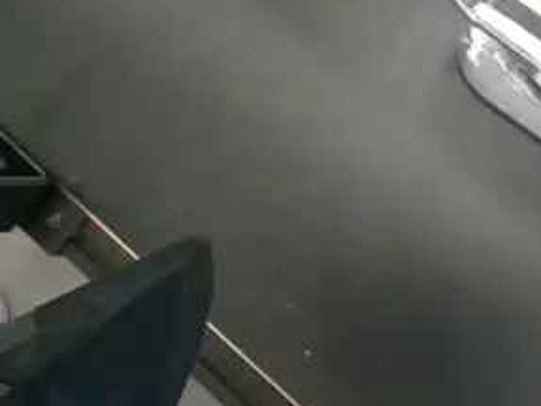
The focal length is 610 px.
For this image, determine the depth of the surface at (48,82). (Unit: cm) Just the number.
29.5
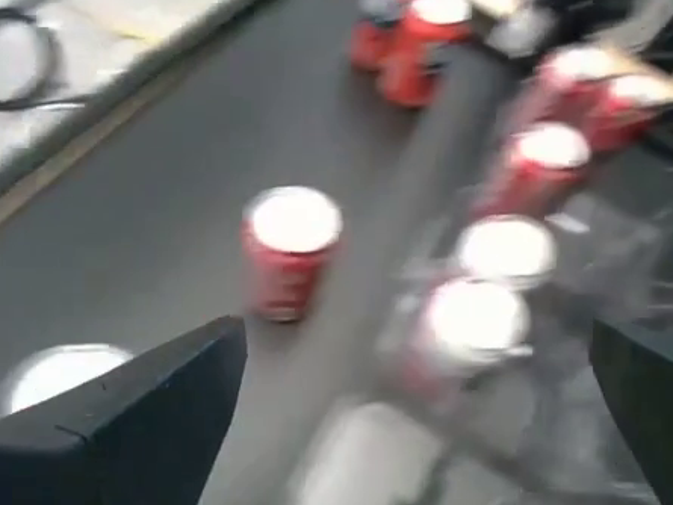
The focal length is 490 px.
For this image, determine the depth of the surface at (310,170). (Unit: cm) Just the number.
53.1
